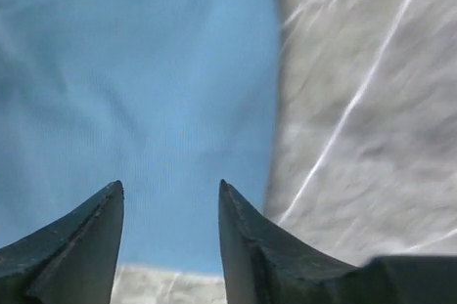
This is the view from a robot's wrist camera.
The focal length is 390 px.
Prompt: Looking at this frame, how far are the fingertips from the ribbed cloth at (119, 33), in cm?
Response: 11.6 centimeters.

